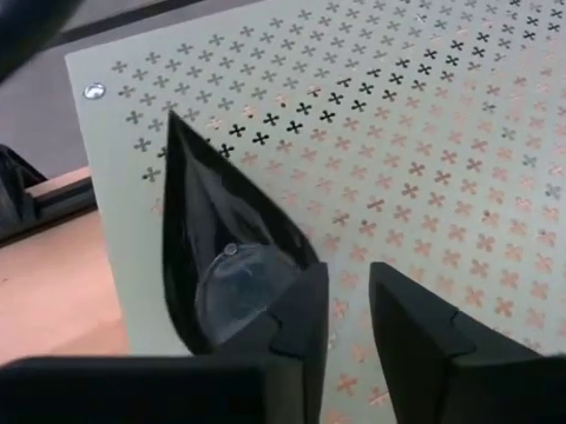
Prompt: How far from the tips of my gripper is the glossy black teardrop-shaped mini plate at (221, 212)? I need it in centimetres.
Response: 7 cm

